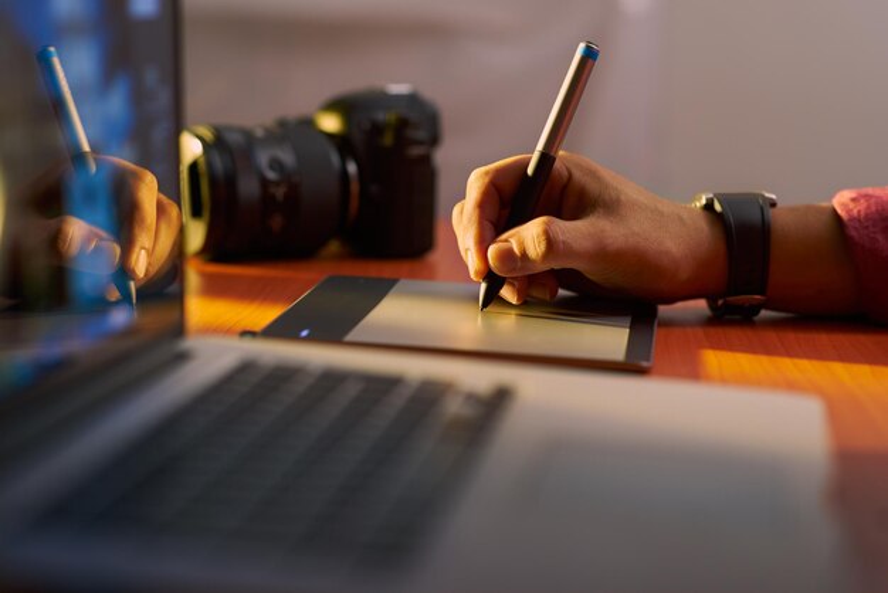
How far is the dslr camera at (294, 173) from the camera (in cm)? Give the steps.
Endpoints: (181, 176), (436, 171)
Actual span ≈ 23.1 cm
Apparent span = √((436 - 181)² + (176 - 171)²) = 255 px
Focal length ≈ 1100 px
Depth = focal length · actual span / apparent span = 1100 · 23.1 / 255 = 99.6 cm
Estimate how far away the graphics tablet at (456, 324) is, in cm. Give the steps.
Endpoints: (291, 304), (653, 337)
Actual span ≈ 23.3 cm
Apparent span = √((653 - 291)² + (337 - 304)²) = 364 px
Depth = focal length · actual span / apparent span = 1100 · 23.3 / 364 = 70.4 cm
